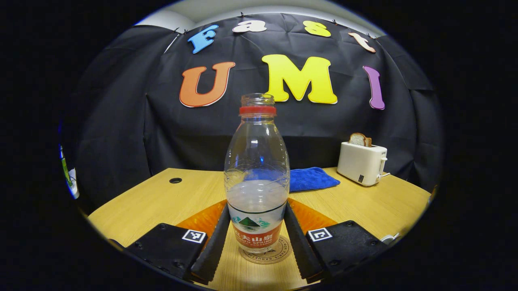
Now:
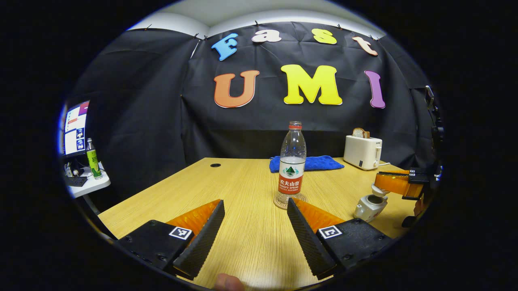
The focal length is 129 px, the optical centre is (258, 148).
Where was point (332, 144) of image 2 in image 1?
[324, 153]
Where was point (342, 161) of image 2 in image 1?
[337, 174]
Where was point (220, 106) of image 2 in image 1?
[185, 105]
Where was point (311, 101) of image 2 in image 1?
[299, 98]
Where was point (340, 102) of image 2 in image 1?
[334, 100]
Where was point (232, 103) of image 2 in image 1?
[199, 101]
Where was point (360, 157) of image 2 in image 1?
[360, 170]
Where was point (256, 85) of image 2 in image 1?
[230, 78]
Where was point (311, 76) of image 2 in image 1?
[300, 69]
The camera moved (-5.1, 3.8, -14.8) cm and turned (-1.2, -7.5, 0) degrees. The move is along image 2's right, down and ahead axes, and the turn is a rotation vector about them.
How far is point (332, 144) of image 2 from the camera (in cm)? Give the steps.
Match in image 1: (324, 153)
Lens distortion: too large to triangulate
Estimated depth ≈ 61.7 cm
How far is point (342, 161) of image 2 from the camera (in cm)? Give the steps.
Match in image 1: (337, 174)
Lens distortion: too large to triangulate
Estimated depth ≈ 56.0 cm
